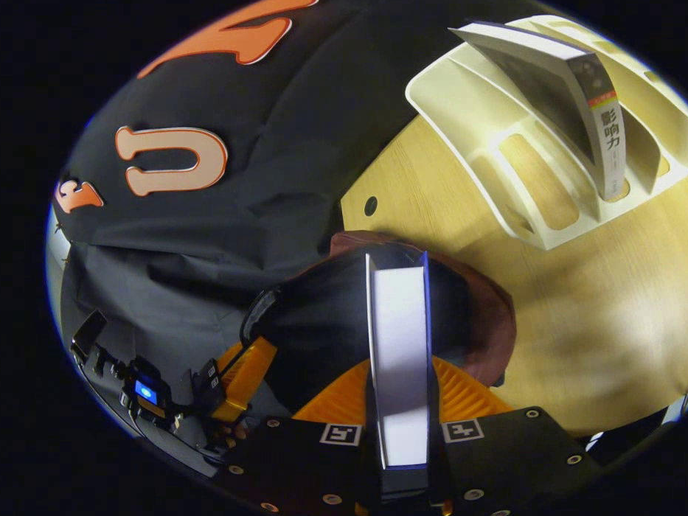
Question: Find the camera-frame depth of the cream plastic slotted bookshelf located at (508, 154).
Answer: 25.8 cm.

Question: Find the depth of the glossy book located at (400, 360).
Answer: 11.7 cm.

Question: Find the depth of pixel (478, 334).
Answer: 23.8 cm.

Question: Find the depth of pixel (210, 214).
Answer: 63.1 cm.

